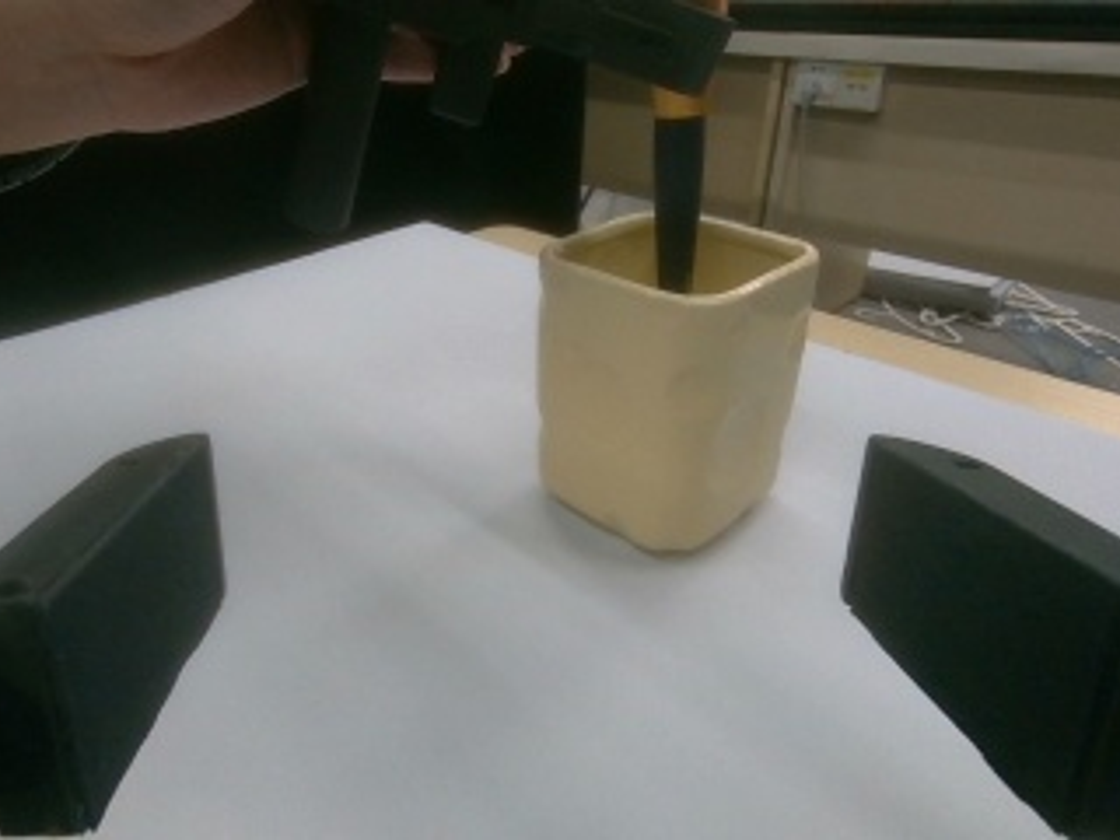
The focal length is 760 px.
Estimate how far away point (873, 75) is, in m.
1.431
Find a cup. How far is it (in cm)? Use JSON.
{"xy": [666, 400], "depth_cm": 25.8}
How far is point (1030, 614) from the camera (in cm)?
7.2
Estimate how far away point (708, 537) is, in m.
0.294
